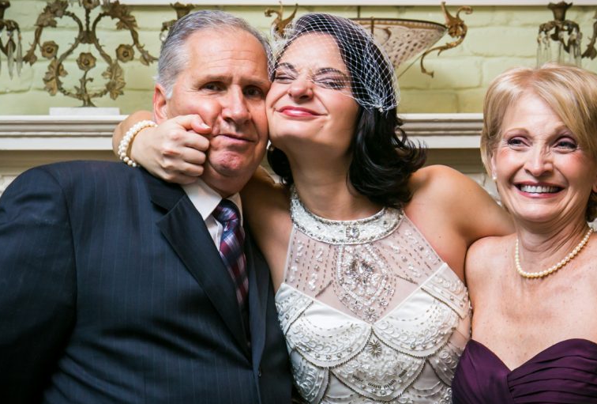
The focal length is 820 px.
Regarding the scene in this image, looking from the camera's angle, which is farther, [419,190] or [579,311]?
[419,190]

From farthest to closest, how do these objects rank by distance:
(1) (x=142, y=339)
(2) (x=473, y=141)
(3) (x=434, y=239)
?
1. (2) (x=473, y=141)
2. (3) (x=434, y=239)
3. (1) (x=142, y=339)

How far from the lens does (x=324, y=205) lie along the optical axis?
2009mm

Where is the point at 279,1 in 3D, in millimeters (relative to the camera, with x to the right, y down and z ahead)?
(-62, -670, 2723)

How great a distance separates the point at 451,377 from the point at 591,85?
72cm

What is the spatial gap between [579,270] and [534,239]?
0.38 ft

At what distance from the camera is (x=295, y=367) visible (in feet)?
6.29

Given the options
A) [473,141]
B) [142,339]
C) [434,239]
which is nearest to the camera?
[142,339]

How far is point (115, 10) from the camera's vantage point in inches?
99.7

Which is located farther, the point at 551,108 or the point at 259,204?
the point at 259,204

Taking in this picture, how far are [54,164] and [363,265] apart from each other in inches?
28.9

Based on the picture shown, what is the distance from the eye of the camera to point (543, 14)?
9.11 ft

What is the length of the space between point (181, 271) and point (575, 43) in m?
1.52

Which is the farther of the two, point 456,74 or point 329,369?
point 456,74

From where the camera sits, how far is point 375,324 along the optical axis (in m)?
1.87

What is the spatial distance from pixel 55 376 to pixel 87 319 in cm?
14

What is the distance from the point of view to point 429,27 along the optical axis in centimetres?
246

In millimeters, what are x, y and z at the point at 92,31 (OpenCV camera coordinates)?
(-657, -545, 2615)

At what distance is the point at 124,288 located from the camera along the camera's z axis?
1.64 metres

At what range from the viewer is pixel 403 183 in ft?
6.55

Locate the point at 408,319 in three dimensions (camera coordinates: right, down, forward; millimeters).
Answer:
(253, 268, 1873)

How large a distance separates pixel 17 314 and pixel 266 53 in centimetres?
80

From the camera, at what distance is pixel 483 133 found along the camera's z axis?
72.6 inches
